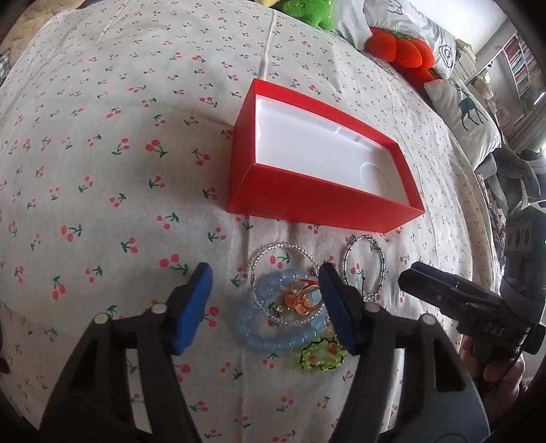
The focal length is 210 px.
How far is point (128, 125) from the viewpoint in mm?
136

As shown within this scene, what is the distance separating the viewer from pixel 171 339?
0.062 metres

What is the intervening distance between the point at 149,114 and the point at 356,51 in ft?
1.582

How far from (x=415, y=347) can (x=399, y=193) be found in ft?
0.570

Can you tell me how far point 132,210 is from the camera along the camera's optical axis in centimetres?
12.1

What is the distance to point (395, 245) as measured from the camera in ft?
0.667

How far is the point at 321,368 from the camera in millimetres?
122

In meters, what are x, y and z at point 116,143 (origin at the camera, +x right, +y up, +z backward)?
(-0.115, 0.056, -0.128)

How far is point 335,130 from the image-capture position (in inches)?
7.08

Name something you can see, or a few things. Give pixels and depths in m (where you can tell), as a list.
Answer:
- bed (102, 153): 0.121 m
- gold rings (305, 298)

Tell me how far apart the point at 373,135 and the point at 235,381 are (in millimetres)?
252

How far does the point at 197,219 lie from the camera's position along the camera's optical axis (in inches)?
5.40

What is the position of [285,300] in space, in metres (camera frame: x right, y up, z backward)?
(0.015, -0.061, -0.142)

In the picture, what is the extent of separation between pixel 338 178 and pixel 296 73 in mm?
192

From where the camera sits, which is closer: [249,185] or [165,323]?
[165,323]

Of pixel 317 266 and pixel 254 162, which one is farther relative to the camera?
pixel 317 266

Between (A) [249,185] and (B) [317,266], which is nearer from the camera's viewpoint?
(A) [249,185]

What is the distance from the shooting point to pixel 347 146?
181 millimetres
